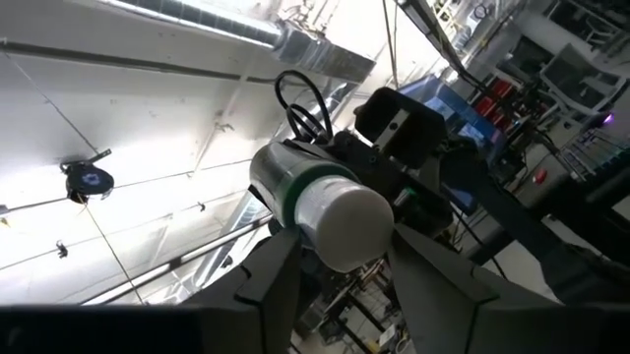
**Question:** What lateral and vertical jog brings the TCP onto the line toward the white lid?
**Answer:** Left: 0.2 centimetres; up: 1.2 centimetres

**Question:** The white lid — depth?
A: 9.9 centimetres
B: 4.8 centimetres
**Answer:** A

